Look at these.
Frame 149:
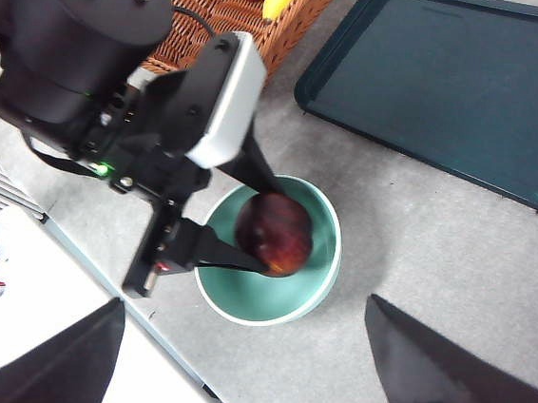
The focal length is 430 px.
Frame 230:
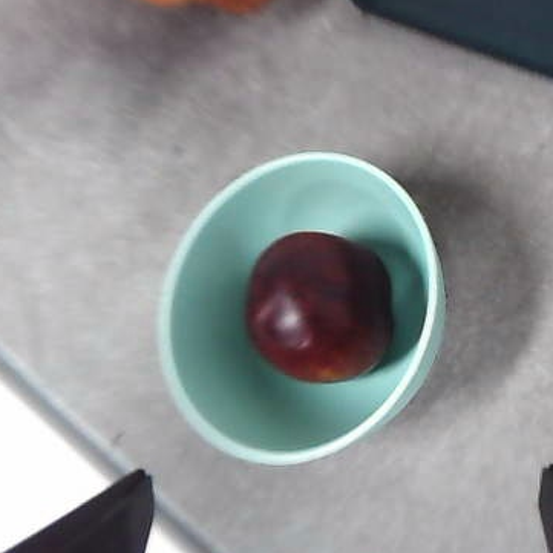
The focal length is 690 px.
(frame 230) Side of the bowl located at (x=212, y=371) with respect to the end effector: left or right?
I'm going with left.
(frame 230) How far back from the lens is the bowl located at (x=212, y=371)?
It's roughly 11.3 in from the lens.
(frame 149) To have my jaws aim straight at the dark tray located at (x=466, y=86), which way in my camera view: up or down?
Shift up, then it points at the dark tray located at (x=466, y=86).
